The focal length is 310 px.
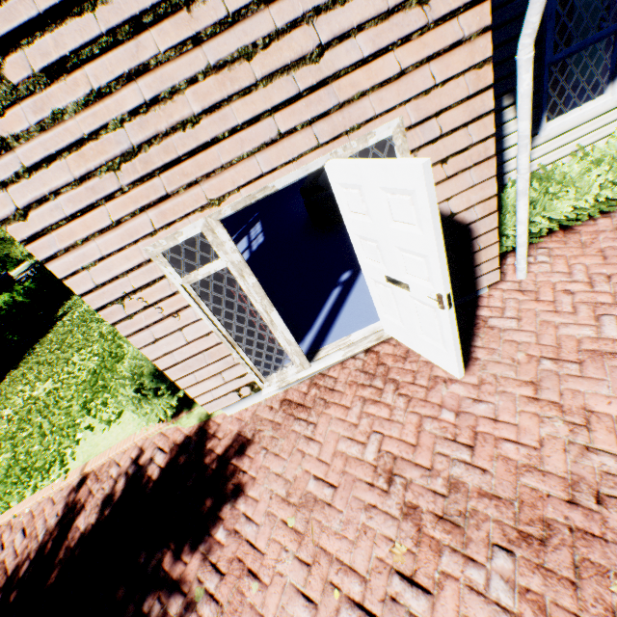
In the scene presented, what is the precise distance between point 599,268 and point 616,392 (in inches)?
66.6

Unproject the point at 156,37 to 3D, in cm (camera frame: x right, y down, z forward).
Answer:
(-100, -179, 204)

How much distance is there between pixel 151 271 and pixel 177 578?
10.2 feet

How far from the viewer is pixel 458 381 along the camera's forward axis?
10.9ft

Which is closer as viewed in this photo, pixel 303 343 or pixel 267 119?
pixel 267 119

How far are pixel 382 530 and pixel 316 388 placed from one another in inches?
68.3

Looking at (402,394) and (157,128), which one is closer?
(157,128)

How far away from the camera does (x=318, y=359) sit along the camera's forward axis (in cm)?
409

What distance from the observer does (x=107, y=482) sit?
462cm

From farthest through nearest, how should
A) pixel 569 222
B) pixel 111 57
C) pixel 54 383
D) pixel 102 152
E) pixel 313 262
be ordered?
pixel 54 383 → pixel 313 262 → pixel 569 222 → pixel 102 152 → pixel 111 57

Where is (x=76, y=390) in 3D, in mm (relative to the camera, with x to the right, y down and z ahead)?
(-5461, 1941, 7266)

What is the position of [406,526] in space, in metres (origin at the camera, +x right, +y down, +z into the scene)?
(0.83, 1.86, 2.62)

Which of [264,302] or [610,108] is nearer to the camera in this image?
[264,302]

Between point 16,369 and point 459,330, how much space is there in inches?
586

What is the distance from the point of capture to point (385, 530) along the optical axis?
2.67 m

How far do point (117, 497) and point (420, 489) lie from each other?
411 cm

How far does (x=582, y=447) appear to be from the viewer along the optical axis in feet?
8.21

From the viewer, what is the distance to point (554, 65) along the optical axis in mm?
4039

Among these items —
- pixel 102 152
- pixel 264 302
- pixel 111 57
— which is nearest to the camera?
pixel 111 57

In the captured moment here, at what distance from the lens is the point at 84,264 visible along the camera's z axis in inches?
108

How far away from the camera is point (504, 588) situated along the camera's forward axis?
2.14 meters

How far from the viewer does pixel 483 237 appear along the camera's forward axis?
3.45 meters

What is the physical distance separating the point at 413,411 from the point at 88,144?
3741mm
